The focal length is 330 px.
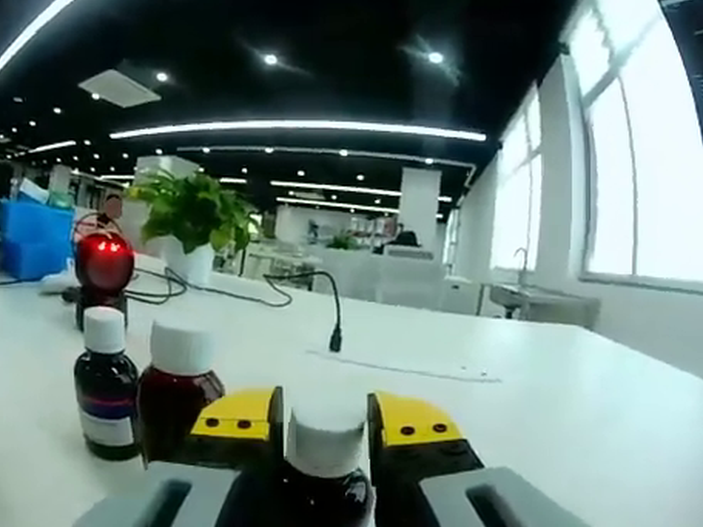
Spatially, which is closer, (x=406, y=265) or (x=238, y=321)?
(x=238, y=321)

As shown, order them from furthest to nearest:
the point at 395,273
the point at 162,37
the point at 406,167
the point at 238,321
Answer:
the point at 406,167, the point at 162,37, the point at 395,273, the point at 238,321

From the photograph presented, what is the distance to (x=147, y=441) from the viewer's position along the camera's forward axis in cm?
11.6

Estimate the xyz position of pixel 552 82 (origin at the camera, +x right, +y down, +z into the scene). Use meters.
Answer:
(1.614, -1.372, 1.906)

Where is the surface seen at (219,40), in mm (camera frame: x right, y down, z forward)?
(-1295, -2184, 2468)

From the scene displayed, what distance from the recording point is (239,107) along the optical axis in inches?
146.08

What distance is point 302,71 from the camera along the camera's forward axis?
301.7 cm

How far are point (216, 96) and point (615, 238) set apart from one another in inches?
168.79

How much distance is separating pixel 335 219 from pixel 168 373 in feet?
16.758

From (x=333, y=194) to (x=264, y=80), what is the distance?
2.323 metres

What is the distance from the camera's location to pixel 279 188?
517.2 centimetres

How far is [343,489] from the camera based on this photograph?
9.7cm

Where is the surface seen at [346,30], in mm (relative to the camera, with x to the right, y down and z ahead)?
(-26, -2095, 2387)

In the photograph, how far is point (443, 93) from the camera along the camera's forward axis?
319.8cm

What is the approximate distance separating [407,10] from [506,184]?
2.344 metres

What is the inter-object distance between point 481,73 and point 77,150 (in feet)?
22.557

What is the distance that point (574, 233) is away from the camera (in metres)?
1.718

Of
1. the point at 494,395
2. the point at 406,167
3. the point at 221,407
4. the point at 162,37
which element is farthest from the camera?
the point at 406,167

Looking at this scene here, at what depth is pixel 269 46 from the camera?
2616mm

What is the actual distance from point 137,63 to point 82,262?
152.66 inches

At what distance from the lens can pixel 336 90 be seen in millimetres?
3341

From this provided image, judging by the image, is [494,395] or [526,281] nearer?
[494,395]
